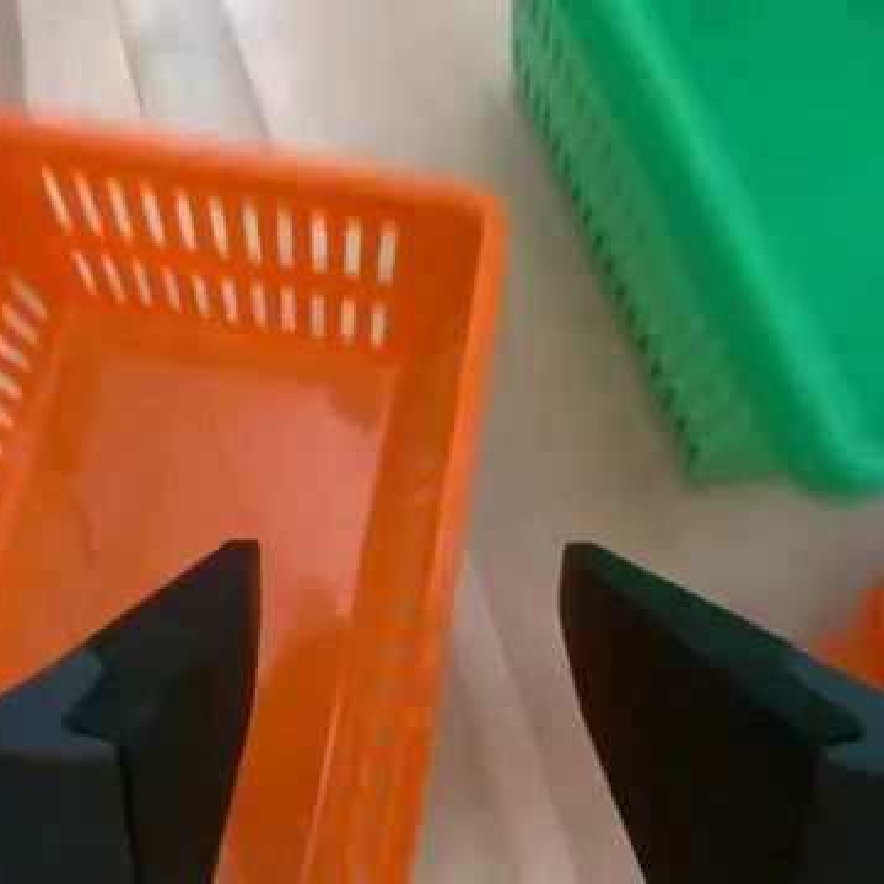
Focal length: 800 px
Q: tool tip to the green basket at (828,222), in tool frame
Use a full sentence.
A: Using the gripper's own axes, the move from the fingertips to the green basket at (828,222) is 12.4 cm right, 3.7 cm up and 12.8 cm forward.
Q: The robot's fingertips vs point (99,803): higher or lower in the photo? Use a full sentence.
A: In the photo, the robot's fingertips appear higher than point (99,803).
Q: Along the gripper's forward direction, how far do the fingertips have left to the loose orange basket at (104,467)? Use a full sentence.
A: The approach-axis offset between the TCP and the loose orange basket at (104,467) is 8.6 cm.
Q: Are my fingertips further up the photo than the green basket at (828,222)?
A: No.
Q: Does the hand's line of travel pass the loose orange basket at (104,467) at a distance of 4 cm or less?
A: no
